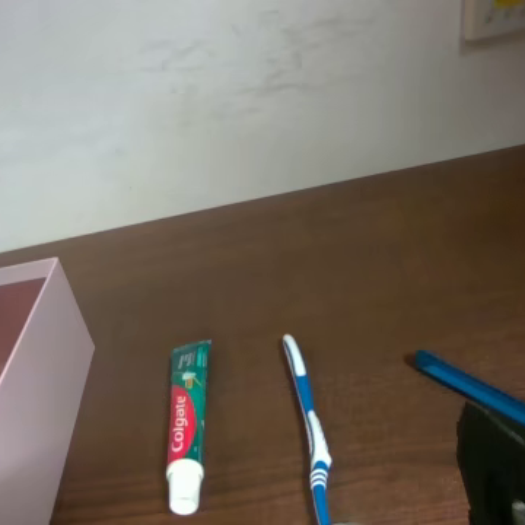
<question>If this photo were mirrored left-to-right, would the toothpaste tube at (190, 356) then appear to the right of the blue-white toothbrush at (320, 457)?</question>
<answer>yes</answer>
<question>From the camera's point of view, which way should the gripper move to get away from the blue-white toothbrush at (320, 457), right or left?</question>
<answer>left</answer>
